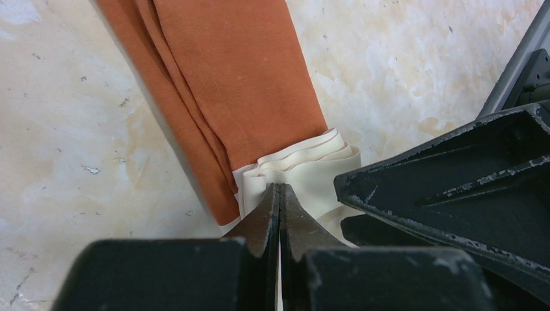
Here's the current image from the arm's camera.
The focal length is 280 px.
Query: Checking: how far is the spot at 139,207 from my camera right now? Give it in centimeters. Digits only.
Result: 12.9
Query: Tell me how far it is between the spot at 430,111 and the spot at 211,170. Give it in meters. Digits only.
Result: 0.198
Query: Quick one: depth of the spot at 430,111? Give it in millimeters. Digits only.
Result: 241
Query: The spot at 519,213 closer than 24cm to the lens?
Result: Yes
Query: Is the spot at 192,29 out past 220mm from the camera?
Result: No
